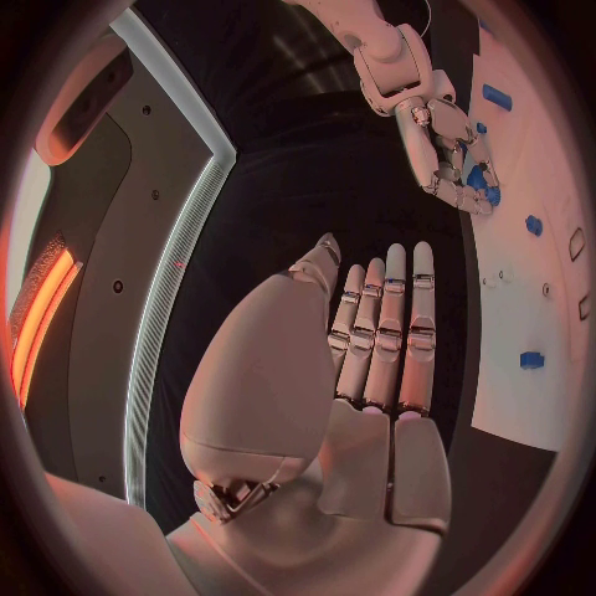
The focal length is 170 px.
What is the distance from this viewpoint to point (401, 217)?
62.4 centimetres

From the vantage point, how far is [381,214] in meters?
0.67

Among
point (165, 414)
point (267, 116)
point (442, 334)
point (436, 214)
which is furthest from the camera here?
point (267, 116)

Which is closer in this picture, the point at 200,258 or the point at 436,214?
the point at 436,214

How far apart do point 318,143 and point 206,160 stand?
107.3cm

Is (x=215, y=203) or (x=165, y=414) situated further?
(x=215, y=203)

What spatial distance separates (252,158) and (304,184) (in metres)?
0.79

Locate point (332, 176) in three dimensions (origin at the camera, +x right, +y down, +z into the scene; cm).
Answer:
(17.6, -54.4, 84.2)

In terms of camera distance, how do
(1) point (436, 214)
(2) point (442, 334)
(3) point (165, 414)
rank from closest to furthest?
(2) point (442, 334)
(1) point (436, 214)
(3) point (165, 414)

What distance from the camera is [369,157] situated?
30.82 inches

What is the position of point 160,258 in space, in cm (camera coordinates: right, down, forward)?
(-109.2, -24.9, 103.9)

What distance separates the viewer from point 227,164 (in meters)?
1.41

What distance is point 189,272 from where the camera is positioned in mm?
1158

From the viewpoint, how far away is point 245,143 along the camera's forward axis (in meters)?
1.41

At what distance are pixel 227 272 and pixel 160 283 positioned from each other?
2.160 feet

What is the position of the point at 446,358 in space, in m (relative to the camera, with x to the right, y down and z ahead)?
(0.476, 0.156, 0.415)

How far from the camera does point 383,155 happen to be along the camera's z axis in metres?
0.75

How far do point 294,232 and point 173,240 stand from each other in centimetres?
103.8

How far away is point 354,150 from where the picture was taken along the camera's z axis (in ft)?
2.75

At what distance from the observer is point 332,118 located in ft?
3.33

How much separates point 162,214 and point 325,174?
126.0 centimetres

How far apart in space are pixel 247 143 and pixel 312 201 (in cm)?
118.5

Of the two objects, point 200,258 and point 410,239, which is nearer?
point 410,239
